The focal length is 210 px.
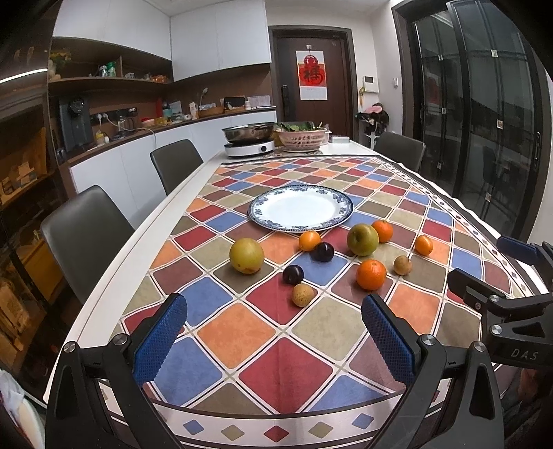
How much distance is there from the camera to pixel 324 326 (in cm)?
21.7

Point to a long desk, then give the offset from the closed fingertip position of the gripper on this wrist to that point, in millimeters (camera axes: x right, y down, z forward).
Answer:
[114, 276], offset (-302, 44, 183)

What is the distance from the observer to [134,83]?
117.4cm

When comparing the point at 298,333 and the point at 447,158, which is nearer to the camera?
the point at 298,333

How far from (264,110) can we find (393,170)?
166.2 cm

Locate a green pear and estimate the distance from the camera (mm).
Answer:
(362, 239), 287 mm

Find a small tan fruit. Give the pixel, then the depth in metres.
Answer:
(302, 294), 0.235 metres

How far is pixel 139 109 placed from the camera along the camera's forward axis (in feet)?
4.927

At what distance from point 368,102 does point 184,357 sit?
2777mm

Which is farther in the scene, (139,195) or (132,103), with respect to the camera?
(132,103)

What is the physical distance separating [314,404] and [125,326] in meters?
0.244

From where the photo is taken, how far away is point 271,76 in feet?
6.100

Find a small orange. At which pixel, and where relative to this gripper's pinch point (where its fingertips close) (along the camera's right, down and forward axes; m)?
[423, 245], offset (0.241, -0.017, 0.151)

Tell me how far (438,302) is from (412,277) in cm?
5.7

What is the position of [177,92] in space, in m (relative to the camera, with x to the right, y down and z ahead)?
(-1.118, -1.640, 1.859)

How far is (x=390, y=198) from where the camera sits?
1.573ft

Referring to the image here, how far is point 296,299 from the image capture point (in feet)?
0.778

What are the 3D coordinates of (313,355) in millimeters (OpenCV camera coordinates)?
(40, 123, 189)

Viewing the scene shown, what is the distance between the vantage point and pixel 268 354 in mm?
195

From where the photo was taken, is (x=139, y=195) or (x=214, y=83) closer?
(x=139, y=195)

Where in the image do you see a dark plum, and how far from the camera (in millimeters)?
(324, 252), 300 millimeters

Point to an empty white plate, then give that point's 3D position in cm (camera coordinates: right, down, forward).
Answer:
(299, 210), at (5.4, -5.1, 44.4)

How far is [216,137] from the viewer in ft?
6.467
